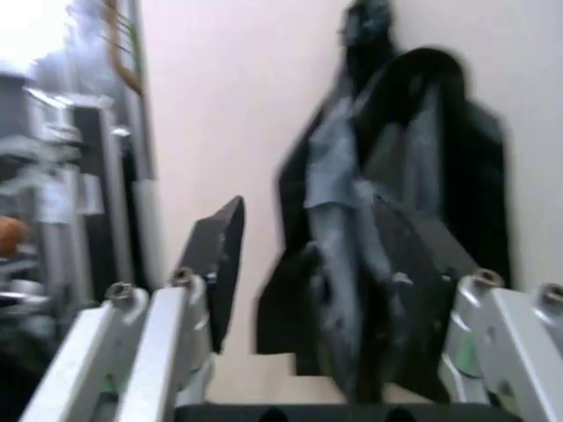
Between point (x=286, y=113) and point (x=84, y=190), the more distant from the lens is point (x=84, y=190).
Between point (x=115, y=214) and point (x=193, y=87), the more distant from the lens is point (x=115, y=214).
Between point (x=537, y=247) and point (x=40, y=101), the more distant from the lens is point (x=40, y=101).
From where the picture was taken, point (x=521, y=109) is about 30 cm away.
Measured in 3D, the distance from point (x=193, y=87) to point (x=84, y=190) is 65 cm.
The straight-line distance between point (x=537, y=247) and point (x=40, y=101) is 129 cm.
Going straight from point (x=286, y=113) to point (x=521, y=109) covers 32 cm.
